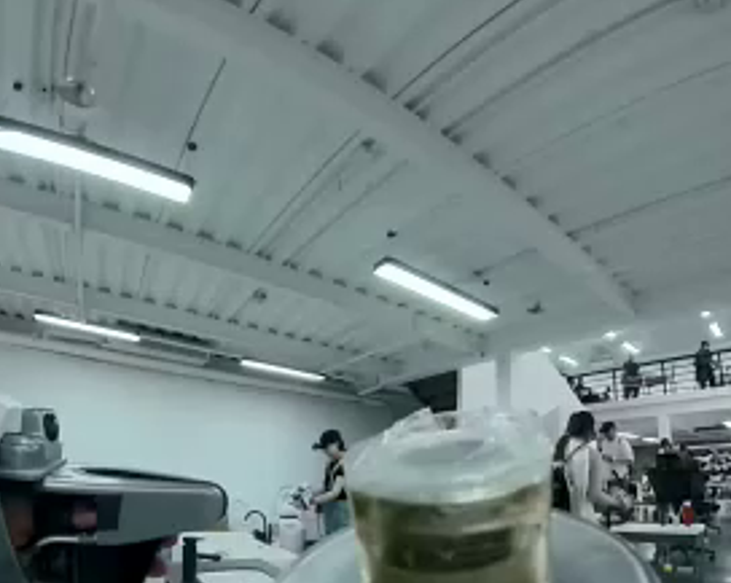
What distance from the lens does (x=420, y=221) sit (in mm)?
2895

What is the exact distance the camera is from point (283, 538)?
17.831ft

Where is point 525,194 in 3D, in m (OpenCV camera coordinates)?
(0.970, -0.644, 2.459)

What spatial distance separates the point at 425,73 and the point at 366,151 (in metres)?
0.609

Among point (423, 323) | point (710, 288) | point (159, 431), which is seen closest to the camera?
point (710, 288)

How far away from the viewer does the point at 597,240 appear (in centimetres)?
271.8

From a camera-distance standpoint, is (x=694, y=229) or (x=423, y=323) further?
(x=423, y=323)

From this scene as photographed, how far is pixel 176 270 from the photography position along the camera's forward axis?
3869 millimetres

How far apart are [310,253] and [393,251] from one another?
0.691 metres

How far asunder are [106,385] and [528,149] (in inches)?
226.93

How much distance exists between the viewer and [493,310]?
3294 mm

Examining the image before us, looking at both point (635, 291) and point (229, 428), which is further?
point (229, 428)

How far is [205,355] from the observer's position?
227.13 inches

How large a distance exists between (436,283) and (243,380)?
13.211ft

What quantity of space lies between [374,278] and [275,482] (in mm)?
3880

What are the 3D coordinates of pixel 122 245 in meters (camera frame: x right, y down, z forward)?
(-2.100, -0.460, 3.506)

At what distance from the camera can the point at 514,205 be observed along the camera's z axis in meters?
2.410

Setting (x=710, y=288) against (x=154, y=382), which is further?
(x=154, y=382)

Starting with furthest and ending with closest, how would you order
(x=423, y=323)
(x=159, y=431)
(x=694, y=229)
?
(x=159, y=431)
(x=423, y=323)
(x=694, y=229)

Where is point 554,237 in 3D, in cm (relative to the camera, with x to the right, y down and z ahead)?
(127.4, -41.8, 263.6)

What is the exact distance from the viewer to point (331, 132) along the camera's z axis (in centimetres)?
225.7

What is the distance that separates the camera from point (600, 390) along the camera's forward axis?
18.346 ft

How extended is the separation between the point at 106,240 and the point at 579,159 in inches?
142.89
